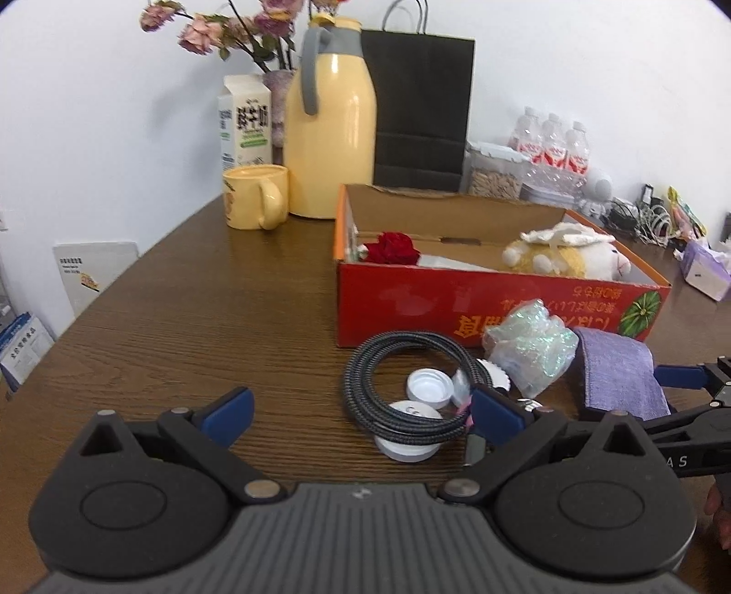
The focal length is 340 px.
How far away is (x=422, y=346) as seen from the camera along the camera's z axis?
237 millimetres

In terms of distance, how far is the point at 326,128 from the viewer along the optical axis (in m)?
0.422

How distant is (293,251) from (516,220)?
305mm

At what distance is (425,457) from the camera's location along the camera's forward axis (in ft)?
0.569

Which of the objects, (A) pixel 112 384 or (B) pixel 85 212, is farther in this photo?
(B) pixel 85 212

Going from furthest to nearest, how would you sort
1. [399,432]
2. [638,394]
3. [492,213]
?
[492,213] → [638,394] → [399,432]

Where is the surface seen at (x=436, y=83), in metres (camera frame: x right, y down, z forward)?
(0.129, -0.391, 0.498)

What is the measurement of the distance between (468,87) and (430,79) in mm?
69

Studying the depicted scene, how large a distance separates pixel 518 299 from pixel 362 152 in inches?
13.45

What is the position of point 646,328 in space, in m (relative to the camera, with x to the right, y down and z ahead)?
(0.293, 0.023, 0.261)

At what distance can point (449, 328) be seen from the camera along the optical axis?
24.6cm

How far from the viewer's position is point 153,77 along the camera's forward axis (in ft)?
1.849

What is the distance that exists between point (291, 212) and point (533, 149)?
0.516 metres

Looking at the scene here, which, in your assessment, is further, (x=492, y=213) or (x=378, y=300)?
(x=492, y=213)

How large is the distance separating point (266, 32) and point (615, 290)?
0.581 m

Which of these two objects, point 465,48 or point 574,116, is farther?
point 574,116

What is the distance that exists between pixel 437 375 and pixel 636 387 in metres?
0.168

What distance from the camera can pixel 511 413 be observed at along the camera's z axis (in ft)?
0.344

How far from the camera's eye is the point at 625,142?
0.594 metres

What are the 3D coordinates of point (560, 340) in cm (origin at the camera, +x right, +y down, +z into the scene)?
(13.0, 2.3, 19.6)

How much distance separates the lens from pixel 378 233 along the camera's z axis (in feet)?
1.443

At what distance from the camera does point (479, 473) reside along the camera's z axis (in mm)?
65

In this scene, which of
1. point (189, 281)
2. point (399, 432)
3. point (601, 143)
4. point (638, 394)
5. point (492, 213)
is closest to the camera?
point (399, 432)
